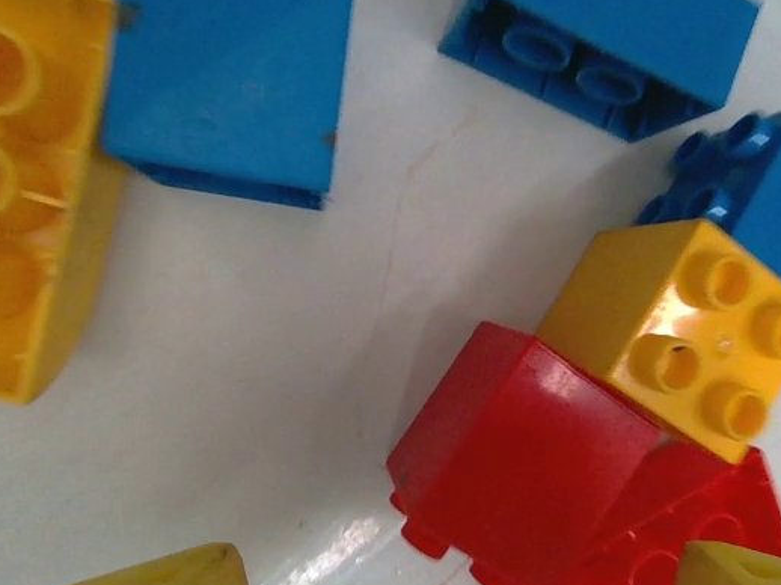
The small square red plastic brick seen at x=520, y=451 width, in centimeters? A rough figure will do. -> 4 centimeters
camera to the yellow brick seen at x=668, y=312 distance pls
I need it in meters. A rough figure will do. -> 0.10 meters
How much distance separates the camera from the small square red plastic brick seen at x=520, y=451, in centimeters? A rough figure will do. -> 10 centimeters
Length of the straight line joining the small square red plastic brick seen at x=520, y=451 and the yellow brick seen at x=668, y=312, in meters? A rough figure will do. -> 0.03 meters
